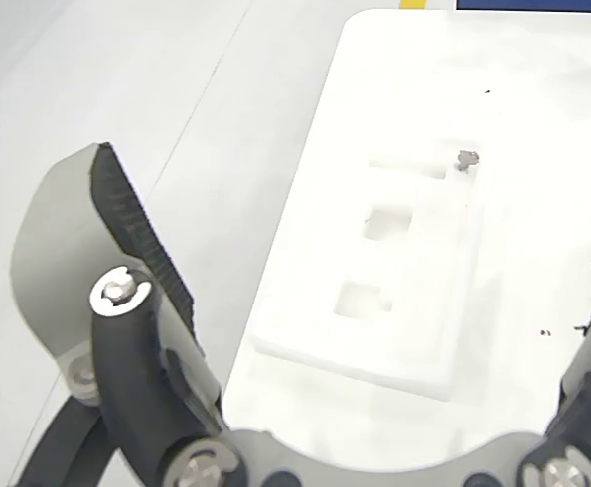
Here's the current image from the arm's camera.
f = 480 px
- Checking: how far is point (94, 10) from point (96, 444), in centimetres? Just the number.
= 236.0
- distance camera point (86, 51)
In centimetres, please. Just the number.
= 191.2
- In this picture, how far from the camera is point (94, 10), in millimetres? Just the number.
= 2046
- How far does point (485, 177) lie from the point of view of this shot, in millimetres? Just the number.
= 555
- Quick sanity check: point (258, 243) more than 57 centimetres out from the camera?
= Yes.
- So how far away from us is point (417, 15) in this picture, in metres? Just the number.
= 0.727
